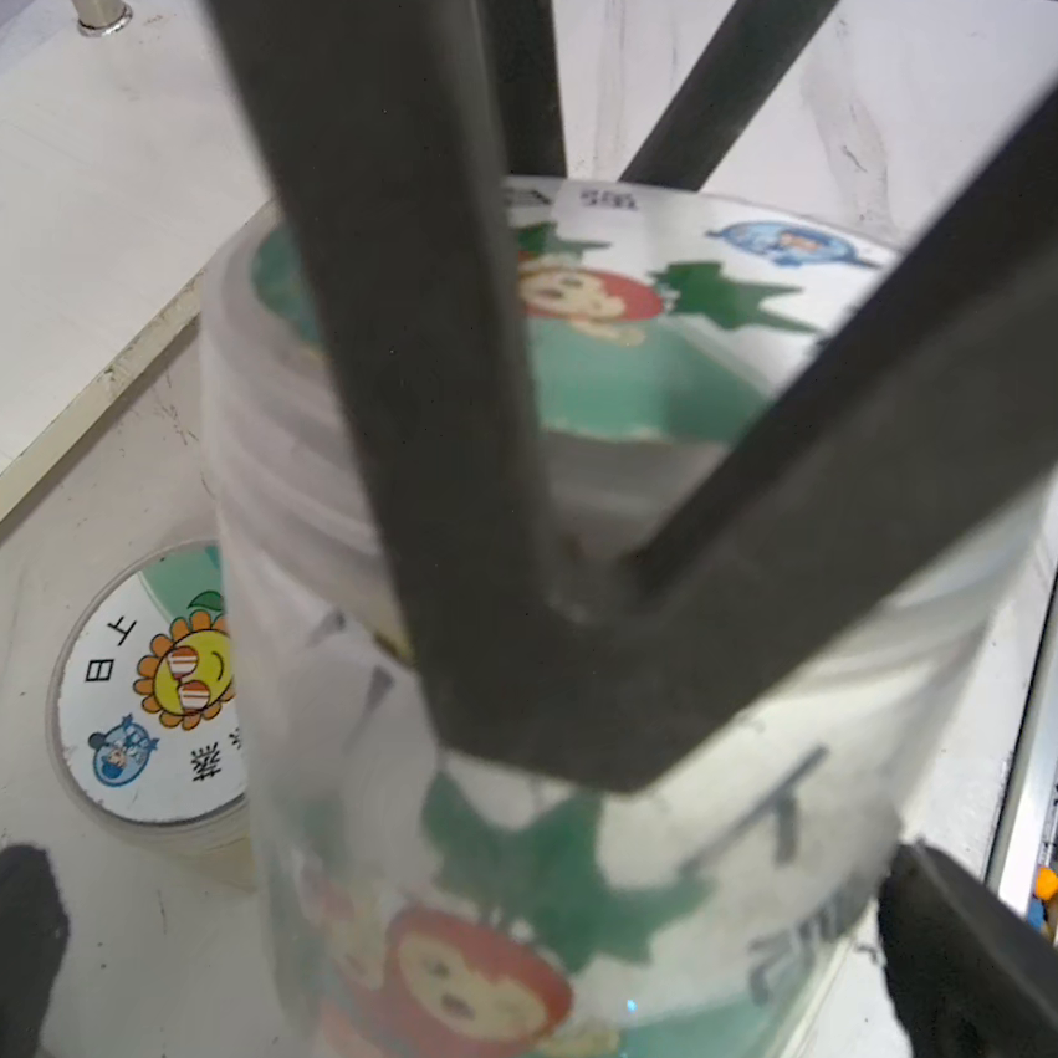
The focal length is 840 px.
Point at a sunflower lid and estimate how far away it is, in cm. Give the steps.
Pixel: (146, 727)
Endpoints: (131, 571), (156, 825)
Size in the image = √((156 - 131)² + (825 - 571)²) = 255 px
Actual size ≈ 7.0 cm
Distance = focal length · actual size / size in the image = 840 · 7.0 / 255 = 23.1 cm
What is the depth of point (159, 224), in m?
0.378
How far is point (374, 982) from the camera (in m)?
0.086
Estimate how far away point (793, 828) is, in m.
0.069
